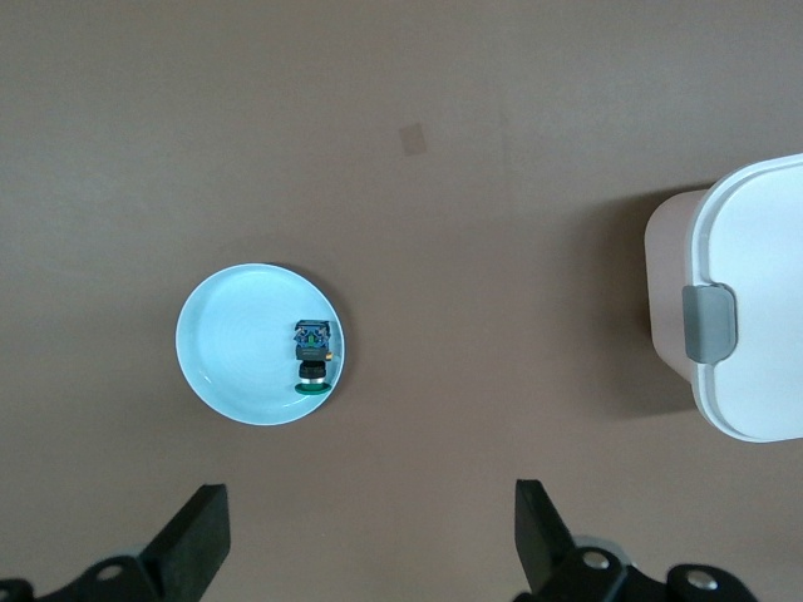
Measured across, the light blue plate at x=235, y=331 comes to 186 millimeters.
